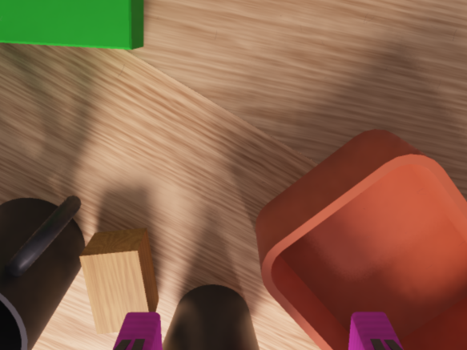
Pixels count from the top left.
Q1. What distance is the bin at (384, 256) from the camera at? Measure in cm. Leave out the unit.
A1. 34.3

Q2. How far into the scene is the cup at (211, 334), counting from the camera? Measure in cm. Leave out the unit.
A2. 28.3

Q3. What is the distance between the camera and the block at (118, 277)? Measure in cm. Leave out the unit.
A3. 30.9

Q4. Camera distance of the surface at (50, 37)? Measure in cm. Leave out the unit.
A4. 25.8

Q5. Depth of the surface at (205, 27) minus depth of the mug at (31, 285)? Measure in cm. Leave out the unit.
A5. 4.0

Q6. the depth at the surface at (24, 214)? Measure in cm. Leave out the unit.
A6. 30.3

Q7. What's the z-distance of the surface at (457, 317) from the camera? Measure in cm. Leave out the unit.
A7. 34.5

